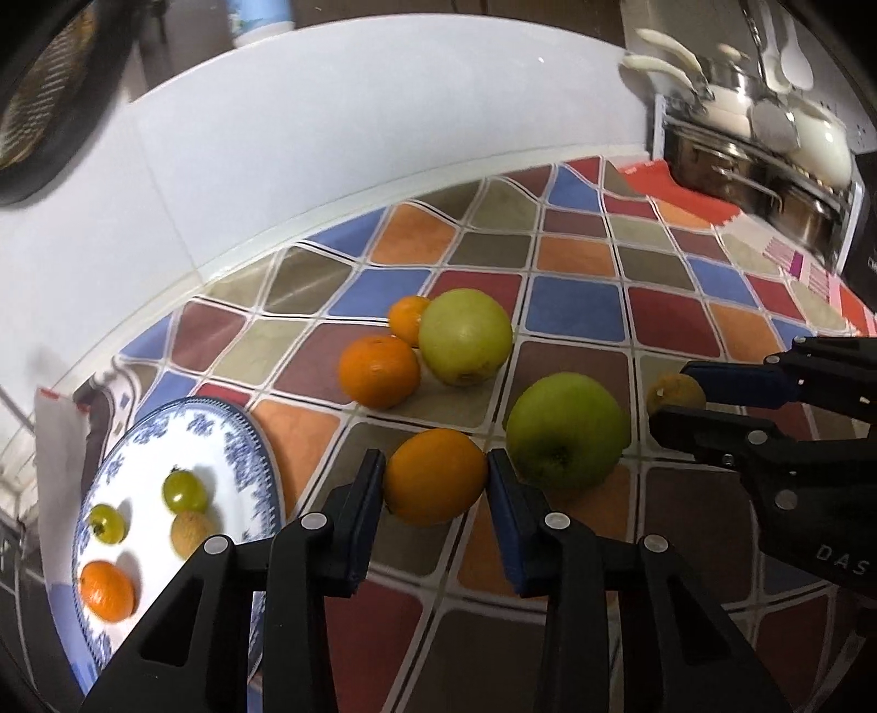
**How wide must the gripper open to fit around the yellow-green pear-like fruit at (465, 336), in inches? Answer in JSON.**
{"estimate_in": 1.9}

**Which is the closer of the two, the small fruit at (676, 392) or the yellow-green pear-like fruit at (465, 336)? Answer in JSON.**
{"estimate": "small fruit"}

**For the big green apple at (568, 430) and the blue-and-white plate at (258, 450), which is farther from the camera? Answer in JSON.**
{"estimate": "blue-and-white plate"}

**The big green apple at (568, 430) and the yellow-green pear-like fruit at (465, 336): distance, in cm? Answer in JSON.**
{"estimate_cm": 7.0}

